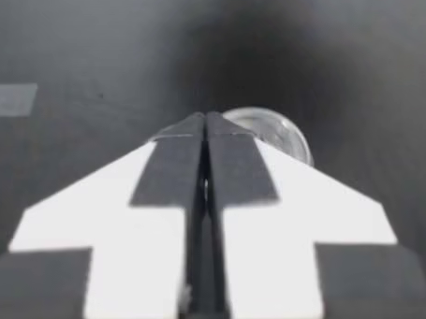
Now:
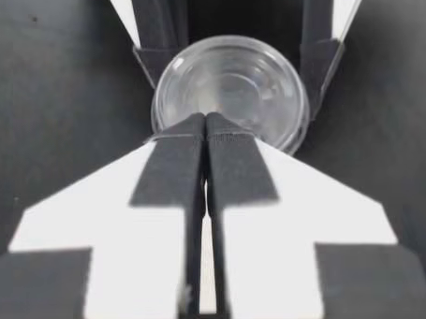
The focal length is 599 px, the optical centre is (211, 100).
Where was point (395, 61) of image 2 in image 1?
[395, 139]
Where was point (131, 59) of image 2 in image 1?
hidden
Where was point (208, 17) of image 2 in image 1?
[242, 99]
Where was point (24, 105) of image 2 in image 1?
[93, 166]
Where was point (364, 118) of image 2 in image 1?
[370, 186]
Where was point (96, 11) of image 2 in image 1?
[151, 91]
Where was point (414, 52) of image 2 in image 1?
[411, 133]
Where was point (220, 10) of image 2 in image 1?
[252, 94]
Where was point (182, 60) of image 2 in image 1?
hidden
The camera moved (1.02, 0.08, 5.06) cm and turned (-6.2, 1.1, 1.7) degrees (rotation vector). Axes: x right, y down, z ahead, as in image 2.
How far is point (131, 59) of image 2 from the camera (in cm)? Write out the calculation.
Match in image 1: hidden, so can't triangulate
Estimated depth ≈ 22.1 cm
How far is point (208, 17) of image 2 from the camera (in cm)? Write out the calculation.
Match in image 1: (242, 99)
Lens distortion: small
With the camera's turn undone = (242, 99) rotated by (6.2, -1.1, -1.7) degrees = (230, 33)
Disparity in x = 230 - 208 = 22 px
Pixels from centre = 230 - 211 = 19 px
Depth = (focal length × move right - pixels from centre × move ahead) / disparity = (599 × 1.02 - 19 × 5.06) / 22 = (610.98 - 96.14) / 22 = 514.84 / 22 = 23.4 cm
